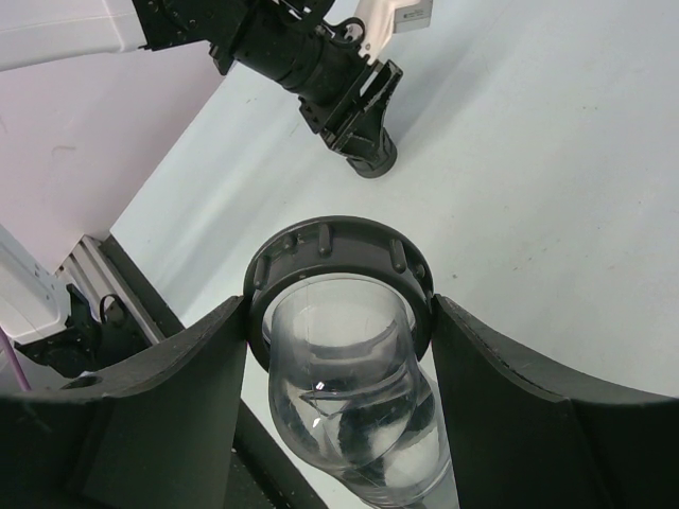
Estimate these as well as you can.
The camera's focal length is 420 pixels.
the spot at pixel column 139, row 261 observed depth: 668 millimeters.
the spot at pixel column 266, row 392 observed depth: 467 millimeters.
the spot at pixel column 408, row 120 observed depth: 523 millimeters.
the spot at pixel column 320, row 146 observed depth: 578 millimeters.
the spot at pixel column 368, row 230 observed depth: 143 millimeters.
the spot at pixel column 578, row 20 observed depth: 460 millimeters.
